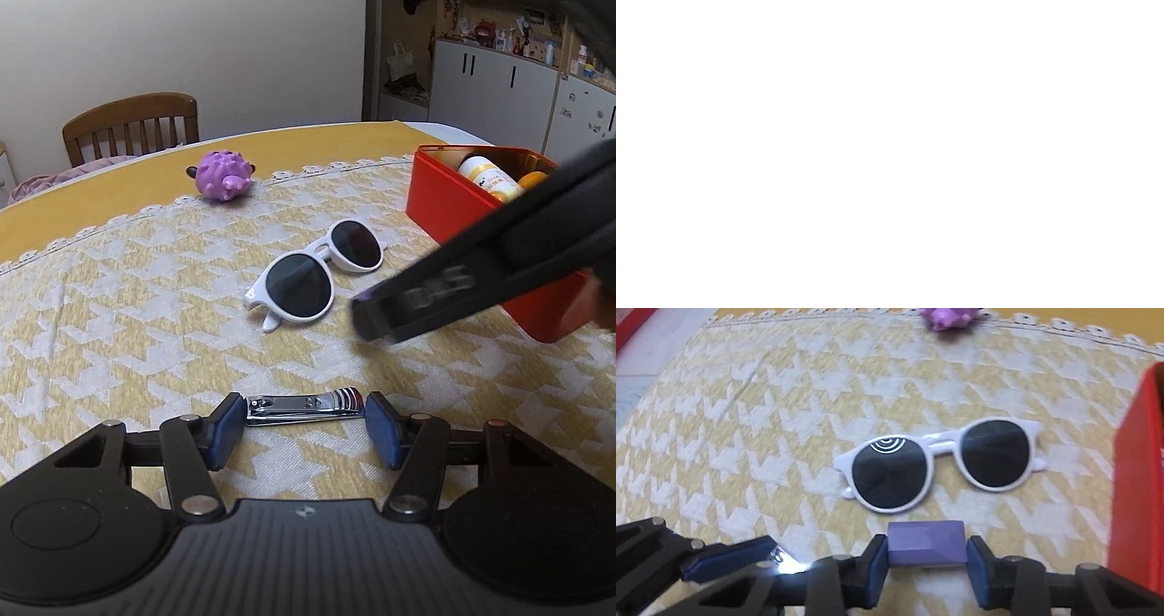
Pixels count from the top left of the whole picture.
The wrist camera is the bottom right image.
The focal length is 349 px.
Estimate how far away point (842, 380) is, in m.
0.265
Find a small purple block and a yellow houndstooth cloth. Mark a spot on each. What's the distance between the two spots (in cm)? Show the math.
Small purple block: pixel (927, 543), depth: about 14.0 cm
Yellow houndstooth cloth: pixel (787, 404), depth: about 25.6 cm
Difference across the image: about 13.6 cm
Depth difference = 25.6 - 14.0 = 11.6 cm
Total distance = sqrt(difference across the image^2 + depth difference^2) = sqrt(13.6^2 + 11.6^2) = 17.9 cm
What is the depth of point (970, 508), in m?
0.196
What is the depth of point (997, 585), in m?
0.095
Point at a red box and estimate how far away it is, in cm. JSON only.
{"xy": [1138, 488], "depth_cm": 14.8}
